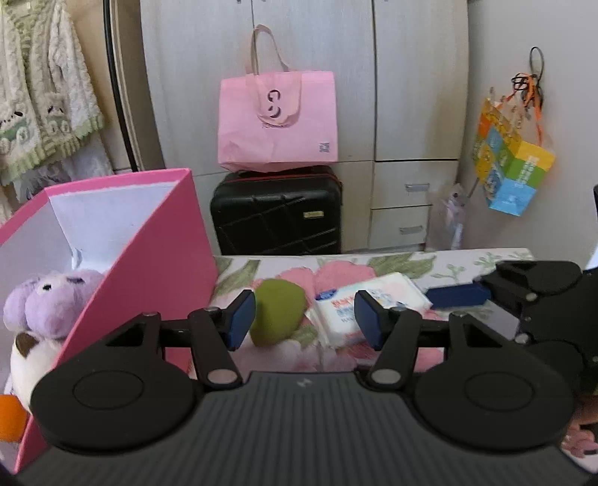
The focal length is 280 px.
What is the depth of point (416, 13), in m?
0.61
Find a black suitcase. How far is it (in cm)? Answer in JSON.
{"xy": [289, 211], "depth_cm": 71.0}
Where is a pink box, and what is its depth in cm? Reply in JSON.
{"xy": [156, 238], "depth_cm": 15.0}
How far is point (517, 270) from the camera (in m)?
0.16
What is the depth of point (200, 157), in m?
0.85
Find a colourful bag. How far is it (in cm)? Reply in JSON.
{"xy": [511, 166], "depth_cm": 47.1}
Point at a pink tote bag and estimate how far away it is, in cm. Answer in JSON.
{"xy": [277, 120], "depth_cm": 68.6}
